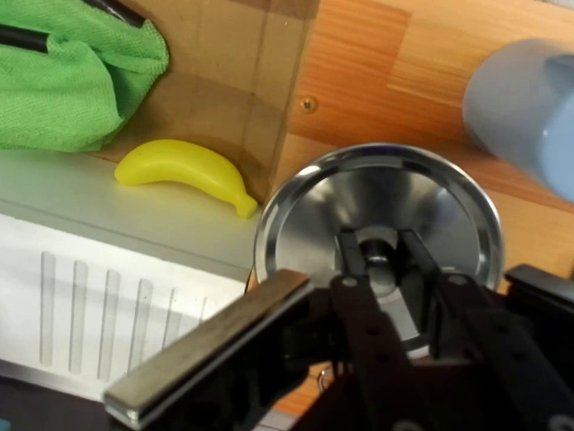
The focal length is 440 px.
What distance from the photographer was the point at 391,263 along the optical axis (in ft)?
0.540

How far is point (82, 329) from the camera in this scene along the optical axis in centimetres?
26.7

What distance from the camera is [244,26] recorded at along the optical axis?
0.276 metres

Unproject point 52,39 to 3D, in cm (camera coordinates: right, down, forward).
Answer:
(-14.0, -10.5, 27.0)

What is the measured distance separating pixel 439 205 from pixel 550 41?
7.7cm

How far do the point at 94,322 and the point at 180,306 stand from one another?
0.184 ft

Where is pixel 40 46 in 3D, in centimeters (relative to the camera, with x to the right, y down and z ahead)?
(-14.7, -10.1, 27.1)

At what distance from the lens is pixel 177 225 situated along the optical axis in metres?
0.276

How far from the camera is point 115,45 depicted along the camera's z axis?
0.282m

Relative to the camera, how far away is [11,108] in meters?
0.261

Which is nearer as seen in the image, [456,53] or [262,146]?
[456,53]

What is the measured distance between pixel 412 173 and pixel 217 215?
16.8 cm

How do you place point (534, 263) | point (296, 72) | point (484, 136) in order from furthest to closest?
1. point (296, 72)
2. point (534, 263)
3. point (484, 136)

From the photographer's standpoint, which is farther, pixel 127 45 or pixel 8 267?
pixel 127 45

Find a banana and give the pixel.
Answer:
(184, 170)

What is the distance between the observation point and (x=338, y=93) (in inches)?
7.56

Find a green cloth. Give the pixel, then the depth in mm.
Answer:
(34, 90), 264 mm

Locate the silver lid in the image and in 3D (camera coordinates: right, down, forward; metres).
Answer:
(387, 188), at (0.039, -0.010, 0.167)

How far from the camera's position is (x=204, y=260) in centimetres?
24.9

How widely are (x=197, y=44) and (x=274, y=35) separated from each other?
51 mm
